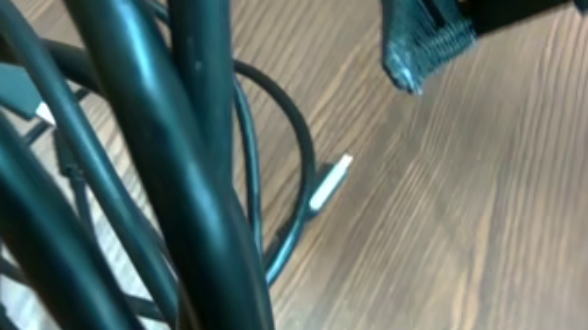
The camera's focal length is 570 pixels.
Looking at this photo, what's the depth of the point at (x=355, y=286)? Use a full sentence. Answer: Judging by eye, the point at (x=355, y=286) is 0.411 m from the camera.
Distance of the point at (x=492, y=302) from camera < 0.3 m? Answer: no
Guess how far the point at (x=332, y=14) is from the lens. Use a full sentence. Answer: In this image, the depth of the point at (x=332, y=14) is roughly 0.526 m.
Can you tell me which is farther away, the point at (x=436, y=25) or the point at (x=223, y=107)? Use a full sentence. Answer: From the camera's viewpoint, the farther of the point at (x=436, y=25) and the point at (x=223, y=107) is the point at (x=436, y=25).
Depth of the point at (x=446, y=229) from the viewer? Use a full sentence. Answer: From the lens, the point at (x=446, y=229) is about 0.463 m away.
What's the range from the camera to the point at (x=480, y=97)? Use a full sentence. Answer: The point at (x=480, y=97) has a depth from the camera of 0.544 m.
